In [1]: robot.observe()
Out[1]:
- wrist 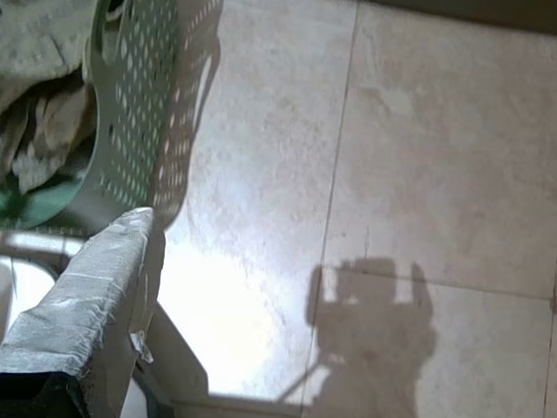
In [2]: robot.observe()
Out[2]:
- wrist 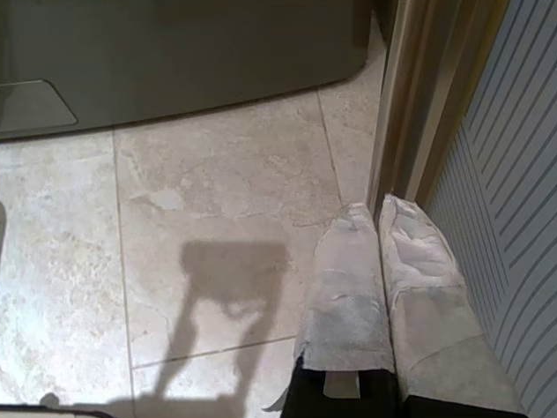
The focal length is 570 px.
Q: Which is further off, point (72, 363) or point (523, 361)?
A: point (72, 363)
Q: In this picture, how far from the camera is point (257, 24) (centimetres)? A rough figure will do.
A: 80cm
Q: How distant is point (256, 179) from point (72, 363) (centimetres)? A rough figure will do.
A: 39cm
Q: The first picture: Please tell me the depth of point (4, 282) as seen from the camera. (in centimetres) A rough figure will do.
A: 52cm
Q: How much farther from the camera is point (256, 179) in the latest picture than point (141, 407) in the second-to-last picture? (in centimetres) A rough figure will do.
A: 42cm
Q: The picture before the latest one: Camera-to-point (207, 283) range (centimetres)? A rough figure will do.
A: 79cm
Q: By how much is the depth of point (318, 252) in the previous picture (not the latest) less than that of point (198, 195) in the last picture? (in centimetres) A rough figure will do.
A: 12cm
